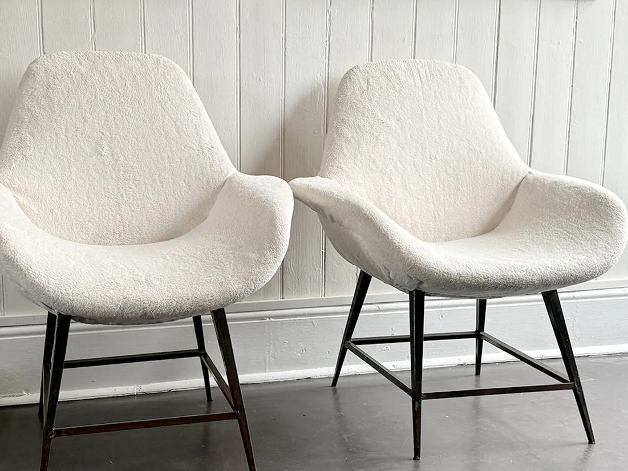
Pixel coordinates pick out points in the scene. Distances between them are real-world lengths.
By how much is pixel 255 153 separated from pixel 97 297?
2.89 ft

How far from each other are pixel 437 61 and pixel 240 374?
1.00 m

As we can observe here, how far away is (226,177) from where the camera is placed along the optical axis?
180cm

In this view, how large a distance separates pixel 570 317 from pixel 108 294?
158 cm

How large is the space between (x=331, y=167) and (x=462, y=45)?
24.3 inches

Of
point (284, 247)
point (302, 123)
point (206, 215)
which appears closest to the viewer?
point (284, 247)

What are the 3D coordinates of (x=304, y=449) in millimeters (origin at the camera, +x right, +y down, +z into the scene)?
(-22, 475, 1695)

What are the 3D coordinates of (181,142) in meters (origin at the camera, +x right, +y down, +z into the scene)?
(-0.31, -0.22, 1.81)

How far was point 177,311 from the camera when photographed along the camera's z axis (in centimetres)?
138

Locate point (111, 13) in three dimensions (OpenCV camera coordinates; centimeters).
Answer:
(-51, -56, 194)

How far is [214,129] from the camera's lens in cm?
195

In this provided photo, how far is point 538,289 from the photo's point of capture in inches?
64.0

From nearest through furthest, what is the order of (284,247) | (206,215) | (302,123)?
(284,247) → (206,215) → (302,123)

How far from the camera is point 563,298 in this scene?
2.39m

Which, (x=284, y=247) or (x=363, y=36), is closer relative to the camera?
(x=284, y=247)

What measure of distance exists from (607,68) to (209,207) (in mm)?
1327

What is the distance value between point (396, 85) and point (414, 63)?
3.6 inches

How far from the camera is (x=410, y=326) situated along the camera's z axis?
167cm

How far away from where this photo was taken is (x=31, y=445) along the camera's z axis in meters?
1.67

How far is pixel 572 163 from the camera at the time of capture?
2.38 m

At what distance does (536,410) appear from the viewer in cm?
195

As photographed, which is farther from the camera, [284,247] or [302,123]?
[302,123]

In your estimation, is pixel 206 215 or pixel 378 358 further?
pixel 378 358
